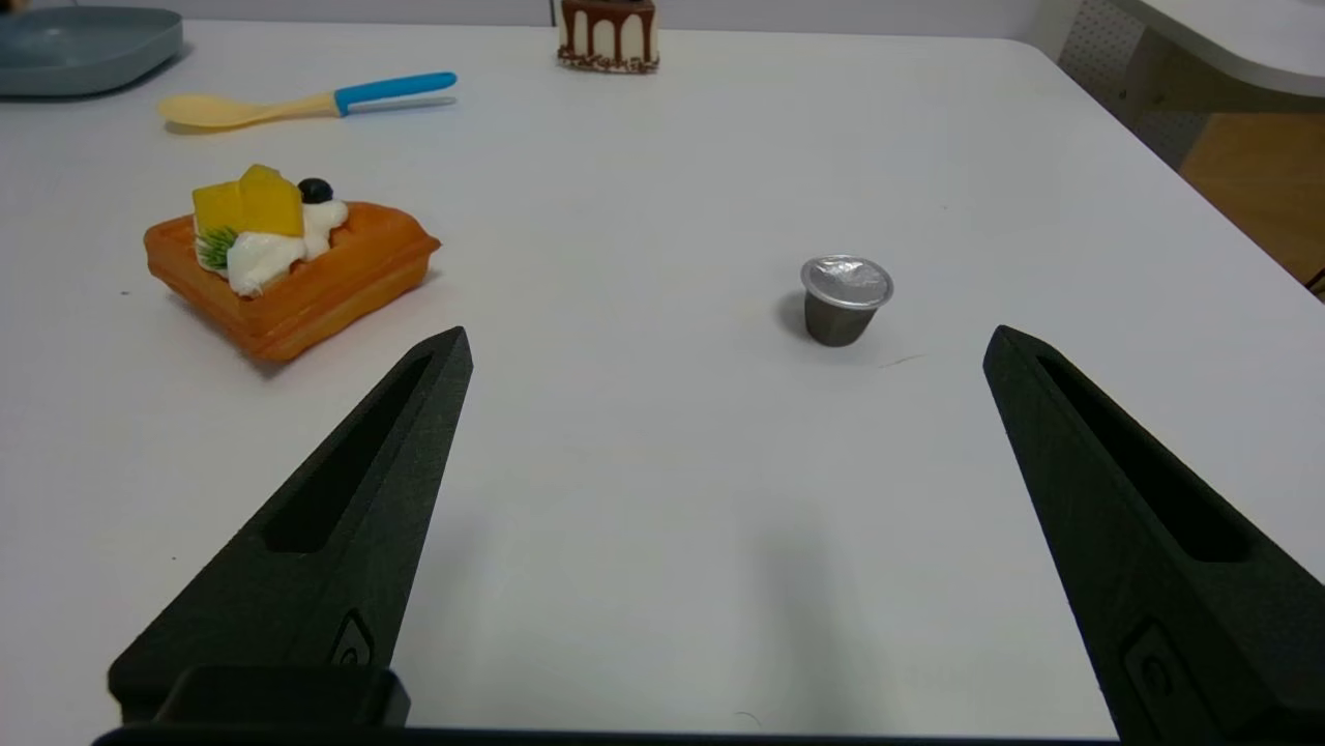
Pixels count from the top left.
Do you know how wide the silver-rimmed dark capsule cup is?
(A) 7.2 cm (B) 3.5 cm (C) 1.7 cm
(B)
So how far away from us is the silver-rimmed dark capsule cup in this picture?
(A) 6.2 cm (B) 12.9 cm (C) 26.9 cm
(C)
